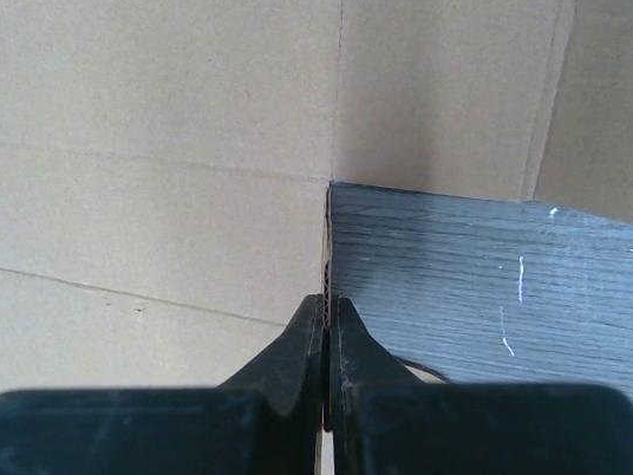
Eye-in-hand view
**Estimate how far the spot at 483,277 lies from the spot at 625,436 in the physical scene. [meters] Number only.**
0.129

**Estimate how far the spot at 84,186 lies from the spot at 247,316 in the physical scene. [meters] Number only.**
0.085

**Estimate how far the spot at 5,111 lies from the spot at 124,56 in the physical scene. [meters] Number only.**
0.064

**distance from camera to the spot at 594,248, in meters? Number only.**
0.142

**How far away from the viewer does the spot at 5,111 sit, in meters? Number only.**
0.190

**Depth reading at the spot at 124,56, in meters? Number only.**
0.166

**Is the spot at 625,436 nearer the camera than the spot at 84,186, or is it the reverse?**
spot at 625,436

